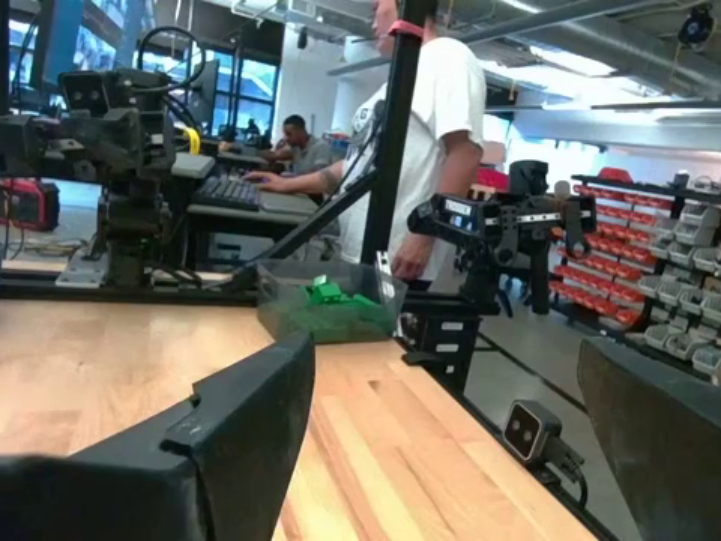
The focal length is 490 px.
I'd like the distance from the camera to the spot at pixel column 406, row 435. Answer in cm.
The depth is 46.4cm.
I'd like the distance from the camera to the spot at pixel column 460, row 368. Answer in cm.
The depth is 97.6cm.
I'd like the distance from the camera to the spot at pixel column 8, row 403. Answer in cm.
The depth is 42.8cm.
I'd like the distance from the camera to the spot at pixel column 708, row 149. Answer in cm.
The depth is 467.9cm.
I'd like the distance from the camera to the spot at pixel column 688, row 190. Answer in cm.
The depth is 351.3cm.
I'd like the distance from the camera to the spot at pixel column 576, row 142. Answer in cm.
The depth is 522.4cm.
